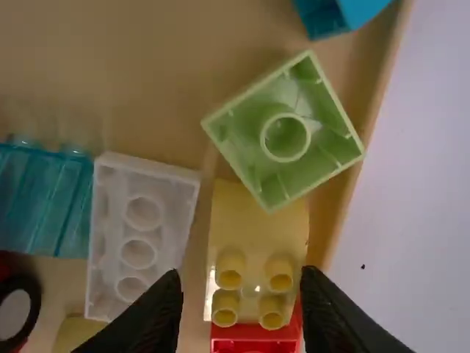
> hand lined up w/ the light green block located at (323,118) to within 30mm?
No
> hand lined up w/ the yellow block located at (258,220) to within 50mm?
Yes
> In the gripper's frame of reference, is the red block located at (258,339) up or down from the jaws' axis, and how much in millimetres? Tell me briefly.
20mm down in the wrist view.
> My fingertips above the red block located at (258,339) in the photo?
Yes.
